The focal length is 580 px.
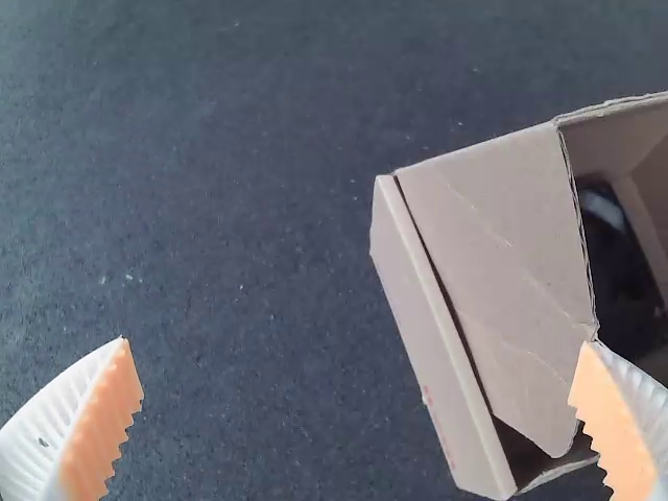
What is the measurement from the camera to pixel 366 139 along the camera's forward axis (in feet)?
1.033

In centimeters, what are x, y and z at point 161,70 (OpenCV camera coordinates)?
(-12.7, -12.1, 33.0)

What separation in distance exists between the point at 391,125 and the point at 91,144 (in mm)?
183

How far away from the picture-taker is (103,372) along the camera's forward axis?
0.357 ft

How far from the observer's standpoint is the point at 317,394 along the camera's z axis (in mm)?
269

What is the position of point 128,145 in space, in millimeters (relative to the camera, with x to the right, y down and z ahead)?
(-137, -68, 311)

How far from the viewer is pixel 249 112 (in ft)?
1.047

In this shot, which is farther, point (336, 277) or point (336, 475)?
point (336, 277)

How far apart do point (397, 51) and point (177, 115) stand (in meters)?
0.139

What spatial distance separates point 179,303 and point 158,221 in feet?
0.158

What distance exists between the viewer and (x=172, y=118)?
1.041ft

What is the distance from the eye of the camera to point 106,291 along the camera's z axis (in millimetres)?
282

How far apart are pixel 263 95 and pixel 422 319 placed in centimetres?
17.6

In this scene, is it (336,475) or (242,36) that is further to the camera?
(242,36)

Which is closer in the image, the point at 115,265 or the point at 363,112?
the point at 115,265

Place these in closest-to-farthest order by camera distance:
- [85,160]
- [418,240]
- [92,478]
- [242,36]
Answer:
[92,478] → [418,240] → [85,160] → [242,36]

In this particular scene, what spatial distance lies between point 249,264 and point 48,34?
0.259 metres

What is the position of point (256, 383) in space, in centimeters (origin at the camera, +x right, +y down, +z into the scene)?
(-5.0, 5.9, 27.0)

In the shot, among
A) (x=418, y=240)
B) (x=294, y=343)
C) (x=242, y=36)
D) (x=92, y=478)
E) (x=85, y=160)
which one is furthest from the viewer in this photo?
(x=242, y=36)

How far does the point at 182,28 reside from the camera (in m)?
0.342

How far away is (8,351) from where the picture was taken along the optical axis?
0.268 meters

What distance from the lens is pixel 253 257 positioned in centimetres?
29.1

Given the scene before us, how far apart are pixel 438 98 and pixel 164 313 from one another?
196mm
